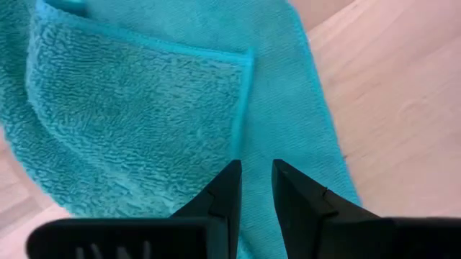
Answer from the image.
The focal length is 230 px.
How far are the pincers' tips from the teal towel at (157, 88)? 0.072 m.
